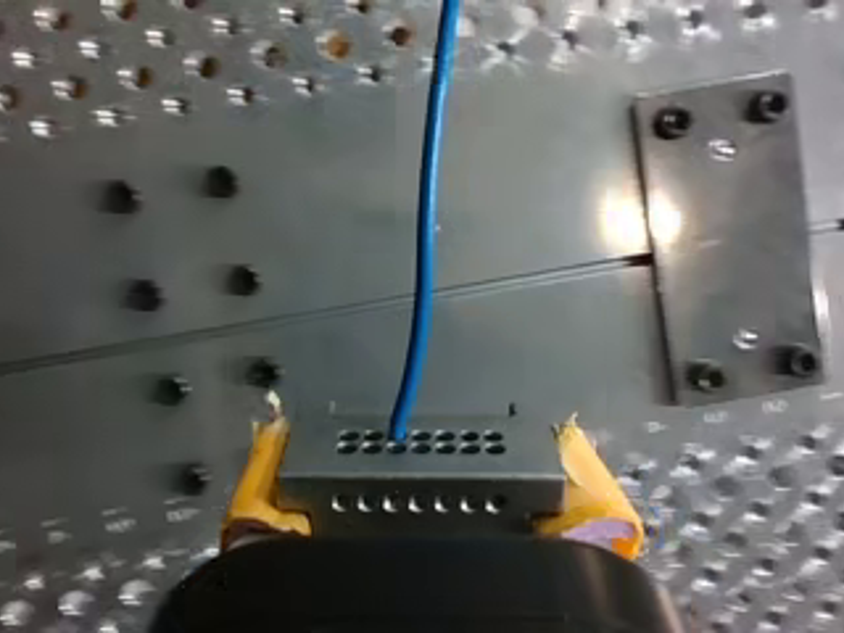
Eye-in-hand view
<question>The dark plate less wide than 40 mm? True or false?</question>
<answer>False</answer>
<question>Please tell me how long the dark plate is.</question>
<answer>It comes to about 100 mm.</answer>
<question>The dark plate — depth?</question>
<answer>It's 252 mm away.</answer>
